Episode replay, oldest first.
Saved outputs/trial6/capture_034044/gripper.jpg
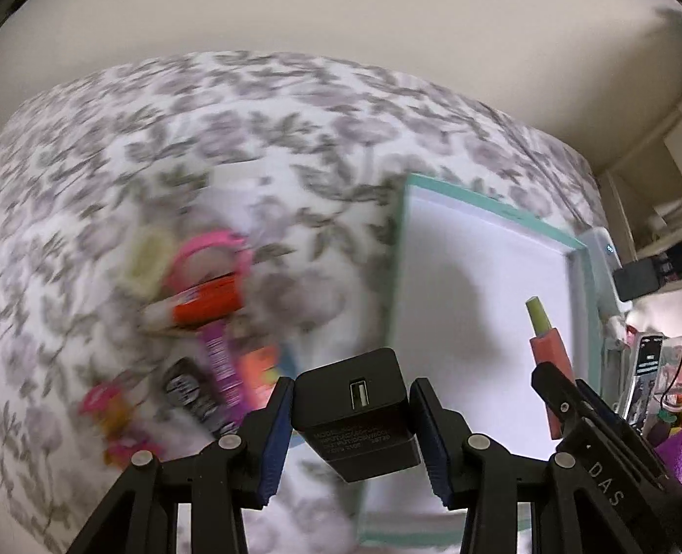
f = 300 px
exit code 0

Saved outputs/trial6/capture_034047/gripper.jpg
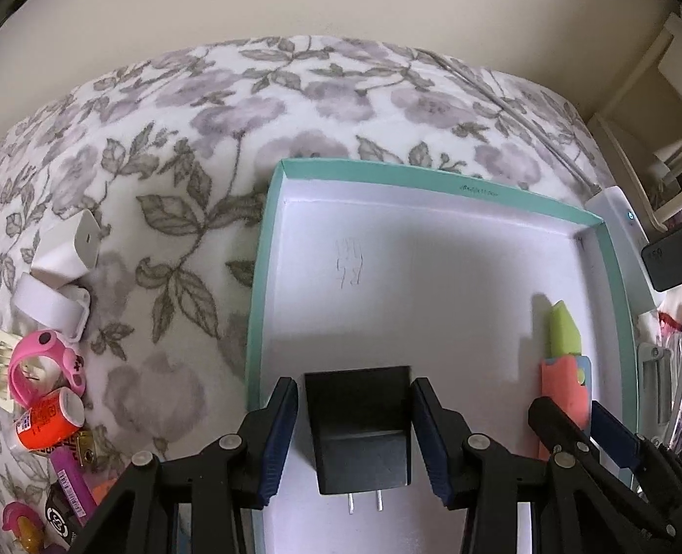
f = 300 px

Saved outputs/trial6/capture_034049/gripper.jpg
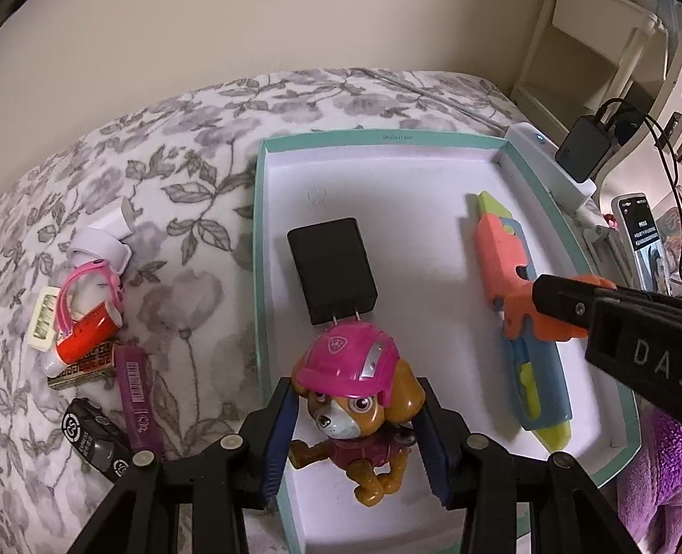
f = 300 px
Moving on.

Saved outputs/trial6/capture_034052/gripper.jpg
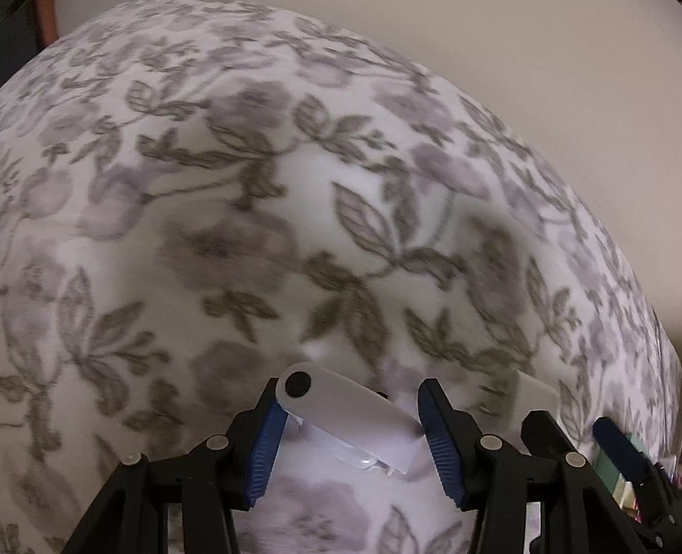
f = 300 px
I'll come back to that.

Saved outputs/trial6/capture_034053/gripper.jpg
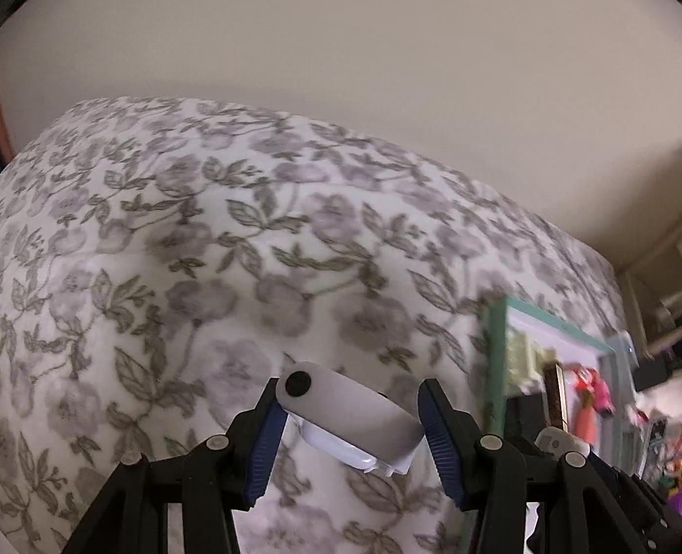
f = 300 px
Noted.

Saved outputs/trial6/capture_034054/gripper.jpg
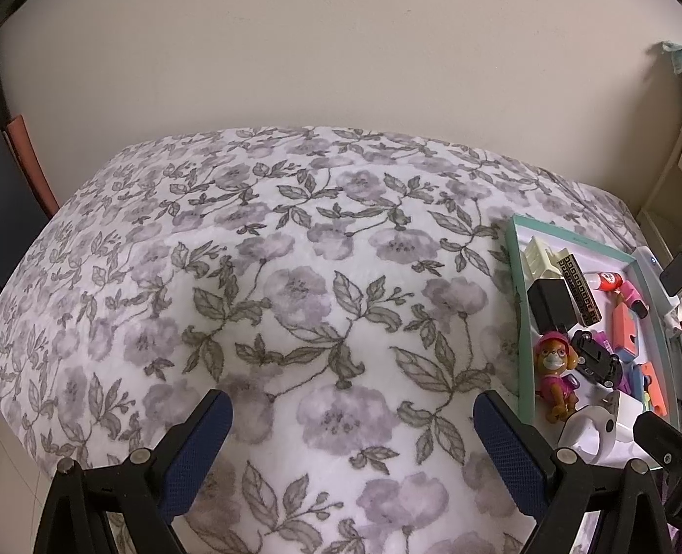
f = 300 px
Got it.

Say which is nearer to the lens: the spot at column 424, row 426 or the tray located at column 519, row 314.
spot at column 424, row 426
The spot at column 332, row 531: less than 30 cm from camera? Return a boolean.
true
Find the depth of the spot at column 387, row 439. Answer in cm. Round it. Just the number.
20
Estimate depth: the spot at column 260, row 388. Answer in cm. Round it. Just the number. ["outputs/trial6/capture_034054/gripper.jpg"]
23
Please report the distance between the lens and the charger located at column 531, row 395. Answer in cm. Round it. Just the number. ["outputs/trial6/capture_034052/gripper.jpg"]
13
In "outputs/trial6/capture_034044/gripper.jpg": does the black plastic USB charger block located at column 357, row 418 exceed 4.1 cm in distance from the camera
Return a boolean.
true
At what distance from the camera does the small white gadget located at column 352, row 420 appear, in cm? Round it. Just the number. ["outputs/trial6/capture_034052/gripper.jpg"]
8
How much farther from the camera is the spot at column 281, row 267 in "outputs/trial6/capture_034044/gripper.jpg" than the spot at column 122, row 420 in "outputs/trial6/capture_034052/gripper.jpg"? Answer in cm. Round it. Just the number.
13
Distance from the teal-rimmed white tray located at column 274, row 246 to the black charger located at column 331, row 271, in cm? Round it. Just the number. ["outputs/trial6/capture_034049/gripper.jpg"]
6
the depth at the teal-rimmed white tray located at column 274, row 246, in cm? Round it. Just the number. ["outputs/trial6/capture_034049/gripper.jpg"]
20
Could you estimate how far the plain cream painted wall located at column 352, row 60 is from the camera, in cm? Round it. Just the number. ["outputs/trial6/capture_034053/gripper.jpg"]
36
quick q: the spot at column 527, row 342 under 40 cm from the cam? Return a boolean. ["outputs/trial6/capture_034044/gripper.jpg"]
true
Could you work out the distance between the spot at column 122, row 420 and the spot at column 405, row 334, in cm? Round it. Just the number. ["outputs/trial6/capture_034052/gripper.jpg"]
15
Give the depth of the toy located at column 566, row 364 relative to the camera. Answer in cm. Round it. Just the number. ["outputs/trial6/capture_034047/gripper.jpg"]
12
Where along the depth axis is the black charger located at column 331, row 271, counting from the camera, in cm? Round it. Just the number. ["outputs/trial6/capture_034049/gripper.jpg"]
16
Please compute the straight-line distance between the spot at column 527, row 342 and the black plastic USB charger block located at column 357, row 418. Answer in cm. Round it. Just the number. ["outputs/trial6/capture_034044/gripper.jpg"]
22
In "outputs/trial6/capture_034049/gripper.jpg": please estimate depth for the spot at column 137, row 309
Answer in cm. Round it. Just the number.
18
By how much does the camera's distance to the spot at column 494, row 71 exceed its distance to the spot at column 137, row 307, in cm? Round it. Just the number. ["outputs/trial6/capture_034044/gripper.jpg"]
13
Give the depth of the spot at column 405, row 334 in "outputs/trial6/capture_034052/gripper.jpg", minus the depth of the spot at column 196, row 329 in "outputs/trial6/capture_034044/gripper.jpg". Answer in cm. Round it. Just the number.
-4
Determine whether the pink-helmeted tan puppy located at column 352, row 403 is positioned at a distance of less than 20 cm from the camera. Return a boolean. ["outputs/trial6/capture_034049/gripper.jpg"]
true
